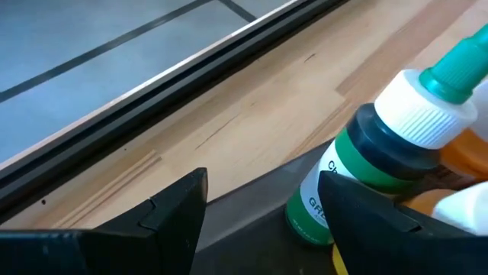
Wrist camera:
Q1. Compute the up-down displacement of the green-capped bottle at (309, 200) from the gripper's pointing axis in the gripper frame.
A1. Down 17mm.

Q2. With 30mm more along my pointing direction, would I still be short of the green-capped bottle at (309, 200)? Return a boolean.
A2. False

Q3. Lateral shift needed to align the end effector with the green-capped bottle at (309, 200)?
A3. Right 23mm.

